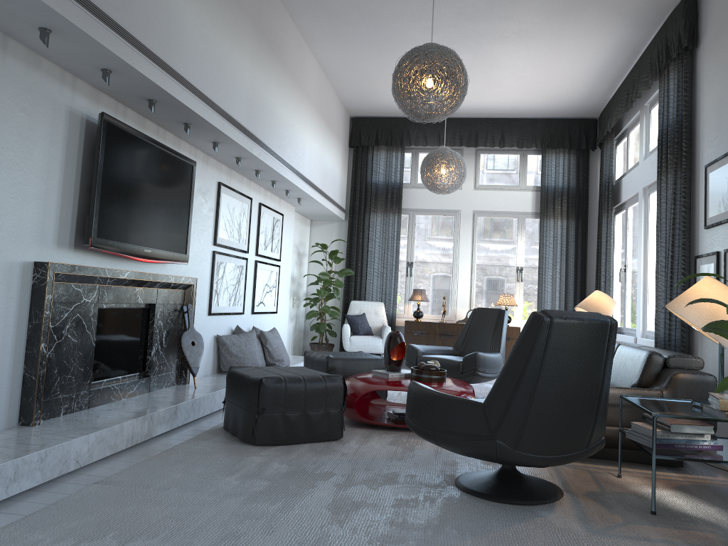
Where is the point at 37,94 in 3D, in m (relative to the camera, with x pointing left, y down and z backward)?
(1.54, -0.72, -2.97)

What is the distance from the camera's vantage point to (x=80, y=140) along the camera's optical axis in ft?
10.9

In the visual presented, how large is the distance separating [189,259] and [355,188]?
407 centimetres

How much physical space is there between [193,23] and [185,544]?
2856mm

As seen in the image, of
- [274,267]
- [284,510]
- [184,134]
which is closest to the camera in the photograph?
[284,510]

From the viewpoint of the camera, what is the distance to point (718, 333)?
2267 mm

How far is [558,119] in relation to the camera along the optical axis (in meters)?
8.05

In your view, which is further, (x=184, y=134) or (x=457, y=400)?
(x=184, y=134)

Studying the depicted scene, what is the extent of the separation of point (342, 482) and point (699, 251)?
3.33 meters

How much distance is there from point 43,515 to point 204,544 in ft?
2.10

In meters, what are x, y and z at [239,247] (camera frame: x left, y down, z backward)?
(1.11, 0.00, -5.65)

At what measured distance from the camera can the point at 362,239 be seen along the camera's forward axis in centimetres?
838

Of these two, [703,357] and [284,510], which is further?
[703,357]

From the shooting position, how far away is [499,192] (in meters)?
8.26

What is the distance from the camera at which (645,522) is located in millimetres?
2478

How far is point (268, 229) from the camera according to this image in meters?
6.43

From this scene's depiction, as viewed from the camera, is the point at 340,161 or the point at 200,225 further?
the point at 340,161

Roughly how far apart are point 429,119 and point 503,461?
7.65ft

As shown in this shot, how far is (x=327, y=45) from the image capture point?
244 inches

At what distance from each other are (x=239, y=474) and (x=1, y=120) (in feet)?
6.19

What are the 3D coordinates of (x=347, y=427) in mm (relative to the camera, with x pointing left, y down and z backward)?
(107, 1154, -4040)

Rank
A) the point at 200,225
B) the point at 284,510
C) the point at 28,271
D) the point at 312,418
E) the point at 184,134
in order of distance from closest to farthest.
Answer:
the point at 284,510, the point at 28,271, the point at 312,418, the point at 184,134, the point at 200,225

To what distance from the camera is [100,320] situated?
358 centimetres
